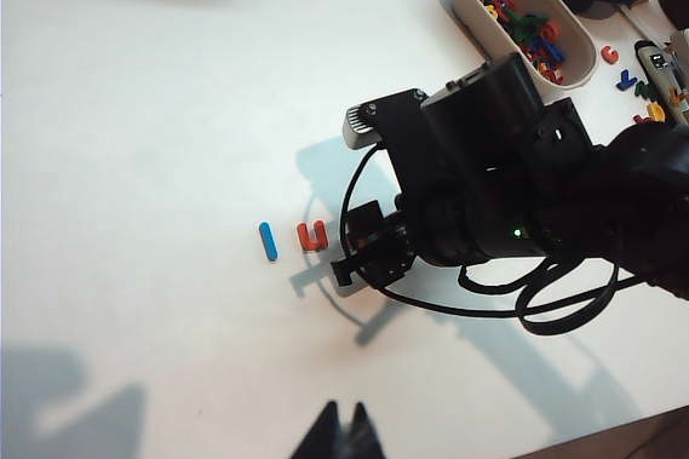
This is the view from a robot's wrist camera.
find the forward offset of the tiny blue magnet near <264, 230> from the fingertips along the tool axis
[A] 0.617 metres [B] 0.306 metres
[B] 0.306 metres
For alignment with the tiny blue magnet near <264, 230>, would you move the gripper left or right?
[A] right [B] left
[B] left
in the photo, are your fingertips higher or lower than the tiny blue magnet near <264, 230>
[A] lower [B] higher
[A] lower
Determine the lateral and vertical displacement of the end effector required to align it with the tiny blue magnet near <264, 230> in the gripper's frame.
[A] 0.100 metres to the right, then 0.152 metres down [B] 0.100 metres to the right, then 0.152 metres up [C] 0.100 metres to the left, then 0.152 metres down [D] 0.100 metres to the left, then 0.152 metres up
[C] 0.100 metres to the left, then 0.152 metres down
